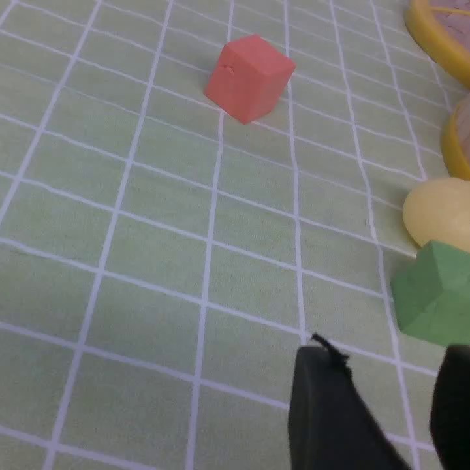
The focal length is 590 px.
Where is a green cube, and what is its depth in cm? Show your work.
Pixel: (450, 304)
Endpoints: (432, 342), (465, 252)
Size in the image = √((465 - 432)² + (342 - 252)²) = 96 px
True size ≈ 4.7 cm
Distance from the camera = focal length · true size / size in the image = 590 · 4.7 / 96 = 28.9 cm
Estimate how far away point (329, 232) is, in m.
0.324
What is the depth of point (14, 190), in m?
0.269
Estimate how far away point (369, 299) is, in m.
0.298
